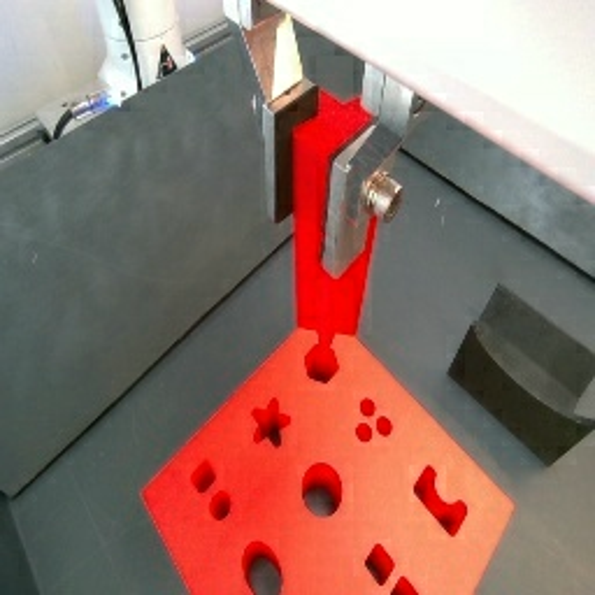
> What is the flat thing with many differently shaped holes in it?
It is a red board with cutouts such as a star, circles and a group of three small dots.
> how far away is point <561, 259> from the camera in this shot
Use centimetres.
51.0 cm
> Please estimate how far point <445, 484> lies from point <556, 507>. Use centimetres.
13.5 cm
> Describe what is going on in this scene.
A metal gripper is holding a tall red piece upright at the far corner of a red board with shaped holes. The board sits on a dark grey surface with a dark curved block to its right. Part of a white machine with cables shows in the background at the upper left.
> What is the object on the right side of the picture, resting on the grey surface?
A dark block with a curved hollow
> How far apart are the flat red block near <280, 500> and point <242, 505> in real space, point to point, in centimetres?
3.2 cm
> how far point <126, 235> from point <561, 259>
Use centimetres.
57.5 cm
